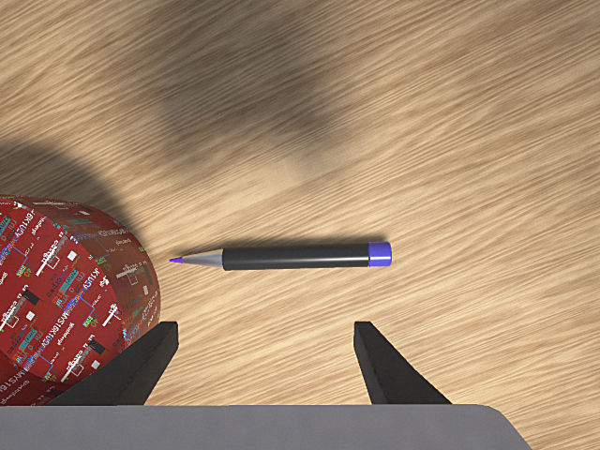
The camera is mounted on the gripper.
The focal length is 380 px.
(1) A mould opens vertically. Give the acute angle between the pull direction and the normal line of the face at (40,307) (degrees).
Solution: 0
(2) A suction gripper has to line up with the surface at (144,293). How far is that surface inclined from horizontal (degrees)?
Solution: 80
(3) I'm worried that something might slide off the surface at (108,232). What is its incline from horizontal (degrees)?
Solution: 80
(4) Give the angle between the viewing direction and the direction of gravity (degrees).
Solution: 11
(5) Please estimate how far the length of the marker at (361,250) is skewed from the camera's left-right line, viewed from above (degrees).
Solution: 3
